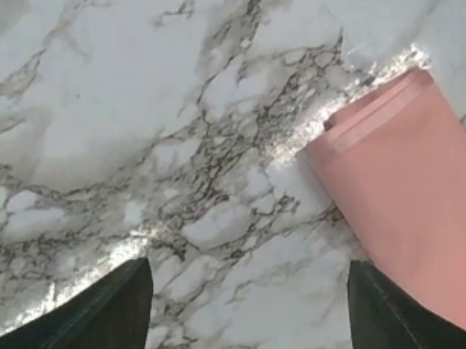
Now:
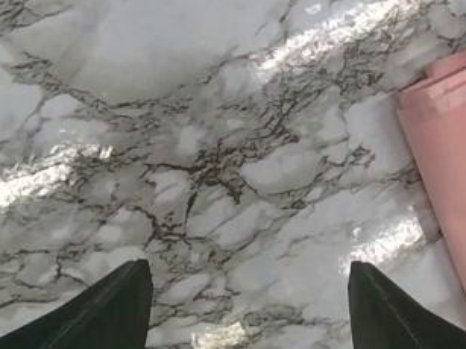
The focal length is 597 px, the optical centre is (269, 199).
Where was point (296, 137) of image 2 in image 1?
[226, 196]
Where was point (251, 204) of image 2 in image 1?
[195, 259]
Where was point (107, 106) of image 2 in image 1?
[61, 195]
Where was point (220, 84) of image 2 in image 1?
[154, 162]
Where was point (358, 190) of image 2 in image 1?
[290, 233]
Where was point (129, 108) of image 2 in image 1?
[80, 193]
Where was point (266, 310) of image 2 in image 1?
out of view
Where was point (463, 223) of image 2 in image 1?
[385, 247]
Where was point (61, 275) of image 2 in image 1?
hidden
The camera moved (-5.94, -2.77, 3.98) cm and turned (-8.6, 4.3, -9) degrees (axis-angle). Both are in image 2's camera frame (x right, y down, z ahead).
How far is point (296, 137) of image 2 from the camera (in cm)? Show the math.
In image 1: (226, 196)
Lens distortion: small
Corrected for the turn = (226, 196) rotated by (8.6, -4.3, 9) degrees = (188, 95)
Disparity in x = 188 - 296 = -108 px
Pixels from centre = 188 - 269 = -81 px
Depth = (focal length * move right - pixels from centre * move ahead) / disparity = (597 * (-5.94) - (-81) * 3.98) / (-108) = (-3546.18 - (-322.38)) / (-108) = -3223.8 / (-108) = 29.9 cm
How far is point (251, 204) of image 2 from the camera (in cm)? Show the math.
In image 1: (195, 259)
Lens distortion: small
Corrected for the turn = (195, 259) rotated by (8.6, -4.3, 9) degrees = (148, 154)
Disparity in x = 148 - 251 = -103 px
Pixels from centre = 148 - 269 = -121 px
Depth = (focal length * move right - pixels from centre * move ahead) / disparity = (597 * (-5.94) - (-121) * 3.98) / (-103) = (-3546.18 - (-481.58)) / (-103) = -3064.6 / (-103) = 29.8 cm
